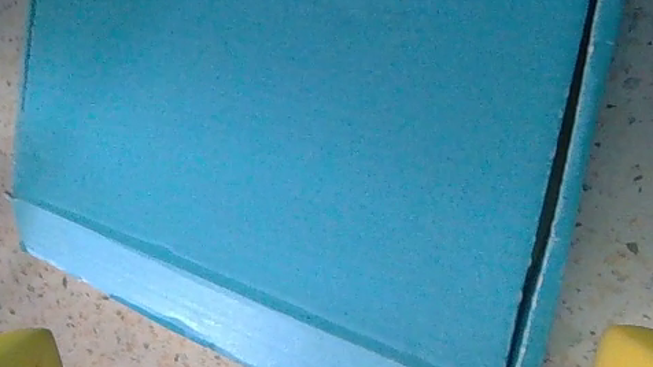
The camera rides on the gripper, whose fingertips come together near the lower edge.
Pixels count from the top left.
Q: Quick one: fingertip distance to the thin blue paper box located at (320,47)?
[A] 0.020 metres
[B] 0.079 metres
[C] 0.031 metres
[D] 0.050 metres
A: B
